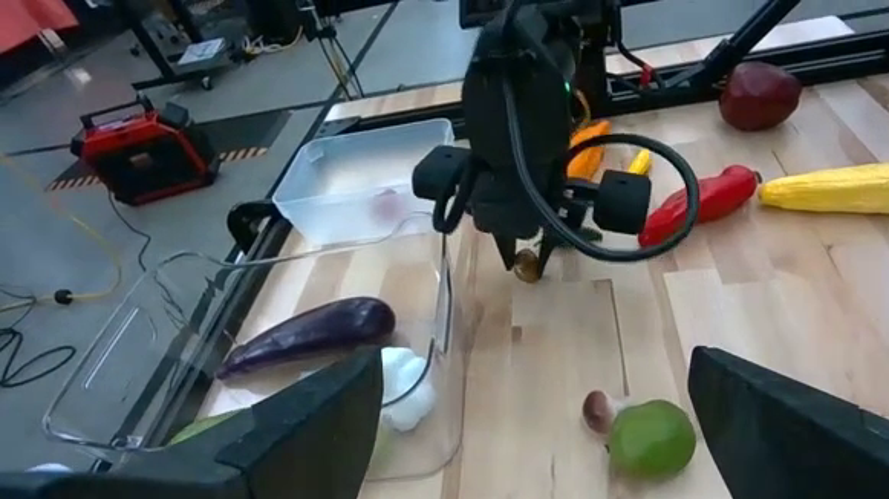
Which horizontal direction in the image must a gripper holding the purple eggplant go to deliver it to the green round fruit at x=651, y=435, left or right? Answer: right
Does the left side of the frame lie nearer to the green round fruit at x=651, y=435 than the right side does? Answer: no
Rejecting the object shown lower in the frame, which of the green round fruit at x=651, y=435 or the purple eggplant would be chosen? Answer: the purple eggplant
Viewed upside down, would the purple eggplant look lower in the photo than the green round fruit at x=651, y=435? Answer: yes
